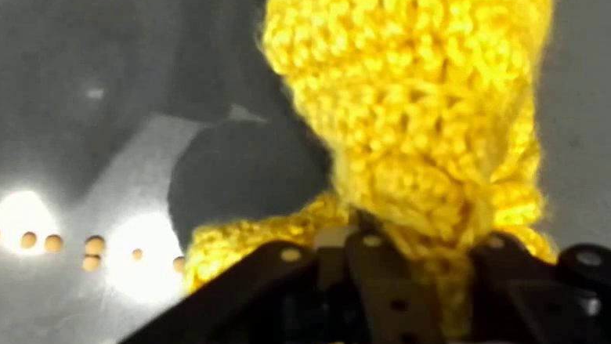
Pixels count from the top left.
Input: Does the camera see the point at column 31, row 60 from a shorter distance than the yellow knit at column 400, row 26? (yes/no)
Output: no
Input: Distance of the point at column 81, row 254 from the lens? Give it in centimetres.
Output: 20.1
Input: So how far away from us is the point at column 583, row 265 in this picture? Give it in centimetres.
Output: 12.0
Input: how far away is the point at column 2, row 123 from the camera in this shot
Give it in centimetres.
Output: 18.3
Input: camera to the point at column 304, row 59 distance pls
Give it in centimetres.
Output: 13.9
